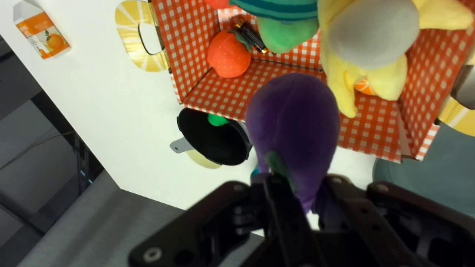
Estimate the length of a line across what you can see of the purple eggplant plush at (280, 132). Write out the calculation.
Real span: about 5.1 cm
Endpoints: (245, 118), (333, 154)
Span in pixels = sqrt((333 - 245)^2 + (154 - 118)^2) = 95 px
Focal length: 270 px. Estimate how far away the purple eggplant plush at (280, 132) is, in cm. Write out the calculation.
Distance = focal length * real span / span in pixels = 270 * 5.1 / 95 = 14.5 cm
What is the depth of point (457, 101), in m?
0.20
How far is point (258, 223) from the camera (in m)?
0.12
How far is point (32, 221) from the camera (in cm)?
289.8
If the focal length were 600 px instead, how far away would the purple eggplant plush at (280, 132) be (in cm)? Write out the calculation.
Distance = focal length * real span / span in pixels = 600 * 5.1 / 95 = 32.2 cm
